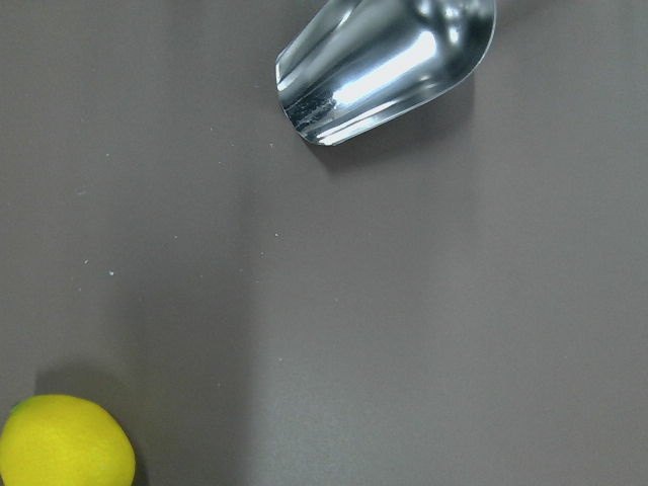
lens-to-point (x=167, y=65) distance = 331 millimeters
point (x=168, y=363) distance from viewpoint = 328 millimeters
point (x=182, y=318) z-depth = 328 millimeters
